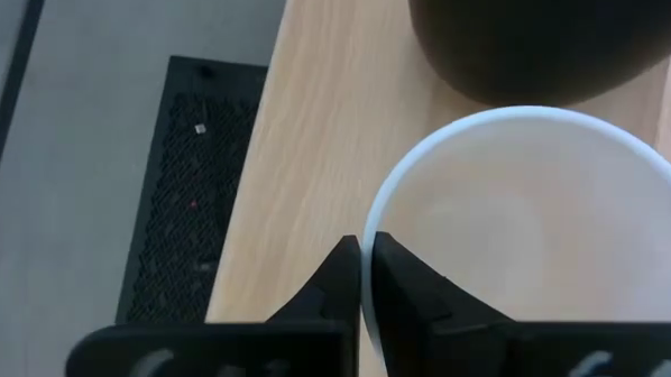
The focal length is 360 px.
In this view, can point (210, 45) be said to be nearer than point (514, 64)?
No

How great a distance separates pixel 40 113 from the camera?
1.377 meters

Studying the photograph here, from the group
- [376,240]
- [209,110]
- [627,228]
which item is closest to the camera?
[376,240]

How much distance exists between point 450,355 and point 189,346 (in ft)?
0.115

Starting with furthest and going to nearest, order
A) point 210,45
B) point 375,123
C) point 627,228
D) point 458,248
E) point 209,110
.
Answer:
point 210,45 → point 209,110 → point 375,123 → point 458,248 → point 627,228

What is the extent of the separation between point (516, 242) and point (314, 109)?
0.116 metres

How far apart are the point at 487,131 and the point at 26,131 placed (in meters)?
1.794

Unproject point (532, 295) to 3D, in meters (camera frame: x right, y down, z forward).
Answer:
(0.078, 0.043, 0.145)

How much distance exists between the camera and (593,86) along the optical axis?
0.454 feet

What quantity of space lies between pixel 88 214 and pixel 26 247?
289mm

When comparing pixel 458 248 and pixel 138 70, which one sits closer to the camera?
pixel 458 248

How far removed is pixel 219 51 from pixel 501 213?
1346 mm

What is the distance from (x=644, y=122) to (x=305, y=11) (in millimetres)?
175

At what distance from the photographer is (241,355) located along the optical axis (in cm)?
3.6

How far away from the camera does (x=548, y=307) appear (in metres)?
0.142

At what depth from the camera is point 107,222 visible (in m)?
1.305

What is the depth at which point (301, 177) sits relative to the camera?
19.2 centimetres

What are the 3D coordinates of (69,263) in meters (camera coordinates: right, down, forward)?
(-0.986, 0.276, 1.315)

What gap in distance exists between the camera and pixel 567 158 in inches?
4.70

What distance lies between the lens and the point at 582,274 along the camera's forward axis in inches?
5.26

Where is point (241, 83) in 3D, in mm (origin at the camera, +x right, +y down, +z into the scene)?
(-178, -198, 682)

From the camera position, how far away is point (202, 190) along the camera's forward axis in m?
0.678

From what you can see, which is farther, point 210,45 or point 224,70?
point 210,45
